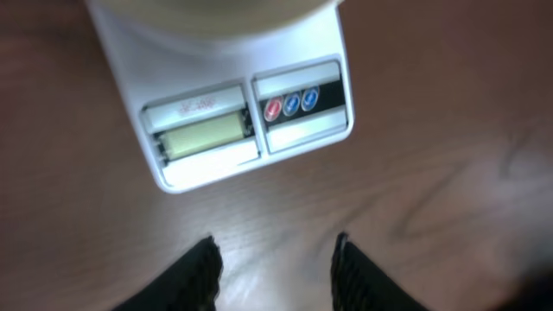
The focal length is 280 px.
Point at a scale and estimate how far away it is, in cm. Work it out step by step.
Location: (237, 108)
Endpoints: (124, 100), (340, 31)
Span in pixels = √((340 − 124)² + (100 − 31)²) = 227 px
Physical span ≈ 15.1 cm
Depth = focal length × physical span / span in pixels = 280 × 15.1 / 227 = 18.6 cm
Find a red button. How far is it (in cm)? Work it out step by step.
Location: (273, 108)
Endpoints: (270, 121), (275, 98)
Span in pixels = √((275 − 270)² + (121 − 98)²) = 24 px
Physical span ≈ 1.6 cm
Depth = focal length × physical span / span in pixels = 280 × 1.6 / 24 = 18.7 cm
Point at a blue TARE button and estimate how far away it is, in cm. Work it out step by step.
Location: (309, 100)
Endpoints: (308, 110), (312, 87)
Span in pixels = √((312 − 308)² + (110 − 87)²) = 23 px
Physical span ≈ 1.7 cm
Depth = focal length × physical span / span in pixels = 280 × 1.7 / 23 = 20.7 cm
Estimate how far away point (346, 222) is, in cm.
25.1
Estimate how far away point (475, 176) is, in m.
0.287
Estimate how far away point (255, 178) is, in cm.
22.0
